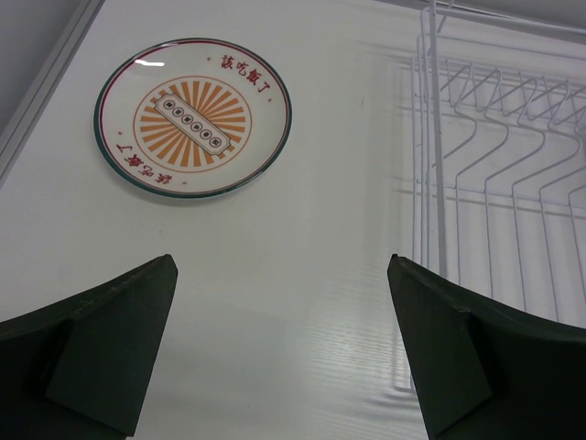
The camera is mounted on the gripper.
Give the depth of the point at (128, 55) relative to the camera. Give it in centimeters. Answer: It's about 42.8 centimeters away.
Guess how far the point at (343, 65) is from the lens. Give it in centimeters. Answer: Around 44.9 centimeters.
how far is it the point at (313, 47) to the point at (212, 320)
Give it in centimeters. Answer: Straight line: 35.3 centimeters.
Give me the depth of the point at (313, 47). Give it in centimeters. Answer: The point at (313, 47) sits about 45.7 centimeters away.
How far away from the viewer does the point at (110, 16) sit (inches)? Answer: The camera is 17.7 inches from the point at (110, 16).
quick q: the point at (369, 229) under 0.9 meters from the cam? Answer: yes
